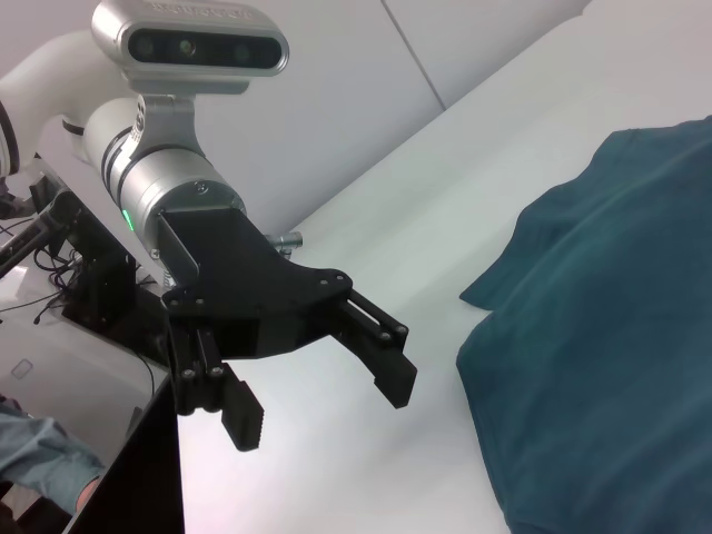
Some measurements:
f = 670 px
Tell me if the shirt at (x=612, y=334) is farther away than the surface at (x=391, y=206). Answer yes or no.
no

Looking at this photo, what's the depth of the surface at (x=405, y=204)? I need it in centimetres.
66.6cm

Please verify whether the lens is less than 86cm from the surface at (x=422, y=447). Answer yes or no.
yes

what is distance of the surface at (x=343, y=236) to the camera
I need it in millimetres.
702mm

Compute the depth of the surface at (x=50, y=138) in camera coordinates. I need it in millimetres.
725mm

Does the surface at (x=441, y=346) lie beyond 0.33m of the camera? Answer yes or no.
yes

